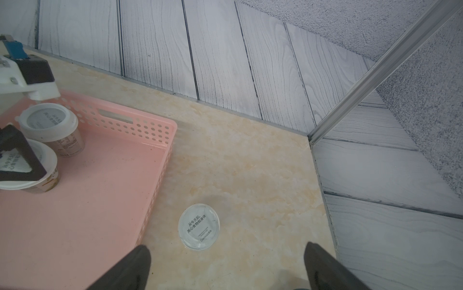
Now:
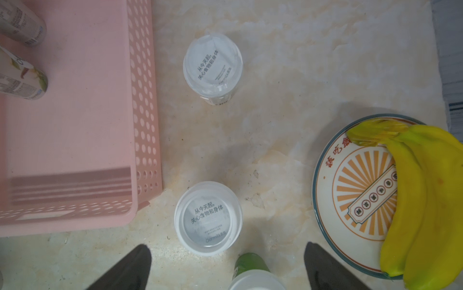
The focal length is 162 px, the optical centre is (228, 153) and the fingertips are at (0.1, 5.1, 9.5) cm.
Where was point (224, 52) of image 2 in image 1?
[209, 217]
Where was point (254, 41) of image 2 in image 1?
[228, 206]
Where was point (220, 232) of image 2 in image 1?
out of view
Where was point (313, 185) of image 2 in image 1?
out of view
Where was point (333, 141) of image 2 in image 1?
out of view
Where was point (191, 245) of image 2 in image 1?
out of view
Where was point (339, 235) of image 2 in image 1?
out of view
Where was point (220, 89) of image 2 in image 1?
[199, 245]
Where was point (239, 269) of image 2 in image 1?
out of view
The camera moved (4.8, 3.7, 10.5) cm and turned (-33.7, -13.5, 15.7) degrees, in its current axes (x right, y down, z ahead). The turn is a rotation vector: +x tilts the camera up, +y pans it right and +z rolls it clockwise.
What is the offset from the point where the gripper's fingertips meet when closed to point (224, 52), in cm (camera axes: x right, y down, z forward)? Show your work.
Same point in image 1: (209, 217)
Lens distortion: small, but non-square pixels can throw off triangulation
Depth ≈ 19.2 cm
Right of the camera ≈ -0.5 cm
Down from the camera ≈ -11.1 cm
Offset = (right, down, depth) − fingertips = (-0.5, -11.1, 19.2) − (0.1, 5.1, 9.5) = (-0.6, -16.2, 9.7) cm
Between the fingers? no
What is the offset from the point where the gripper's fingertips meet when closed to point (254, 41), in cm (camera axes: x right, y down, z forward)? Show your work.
Same point in image 1: (228, 206)
Lens distortion: small, but non-square pixels can throw off triangulation
Depth ≈ 25.0 cm
Right of the camera ≈ 3.9 cm
Down from the camera ≈ -16.0 cm
Offset = (right, down, depth) − fingertips = (3.9, -16.0, 25.0) − (0.1, 5.1, 9.5) = (3.8, -21.1, 15.5) cm
Between the fingers? no
